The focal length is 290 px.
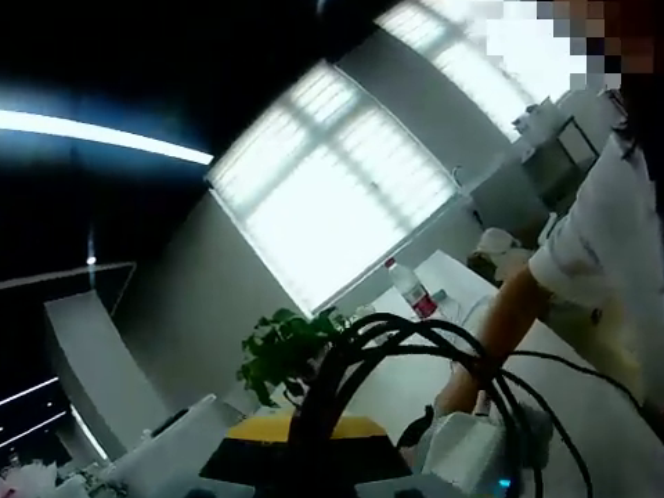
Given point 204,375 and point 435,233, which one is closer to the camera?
point 435,233

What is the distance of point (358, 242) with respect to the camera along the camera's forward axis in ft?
8.433

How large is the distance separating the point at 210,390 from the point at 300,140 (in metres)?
3.031

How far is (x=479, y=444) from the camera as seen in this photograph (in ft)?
0.450

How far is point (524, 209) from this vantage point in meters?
1.452

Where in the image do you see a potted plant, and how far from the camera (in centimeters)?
[277,356], 89.9 centimeters

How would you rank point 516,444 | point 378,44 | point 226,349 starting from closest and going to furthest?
point 516,444, point 378,44, point 226,349

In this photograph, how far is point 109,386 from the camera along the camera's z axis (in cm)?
191.7

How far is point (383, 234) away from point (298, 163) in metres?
1.026

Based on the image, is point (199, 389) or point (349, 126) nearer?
point (349, 126)

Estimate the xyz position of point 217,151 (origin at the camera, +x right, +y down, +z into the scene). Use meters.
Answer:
(-1.210, -1.072, 2.853)

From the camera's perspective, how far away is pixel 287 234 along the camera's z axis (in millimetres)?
2723

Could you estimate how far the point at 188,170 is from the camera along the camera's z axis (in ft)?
8.953

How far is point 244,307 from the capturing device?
2843mm

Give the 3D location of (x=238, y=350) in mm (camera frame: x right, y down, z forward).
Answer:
(-1000, 1097, 2895)

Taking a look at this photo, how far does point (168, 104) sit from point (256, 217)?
1397mm

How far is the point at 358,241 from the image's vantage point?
2.570 metres

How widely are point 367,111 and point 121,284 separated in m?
3.657

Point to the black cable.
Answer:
[408, 345]
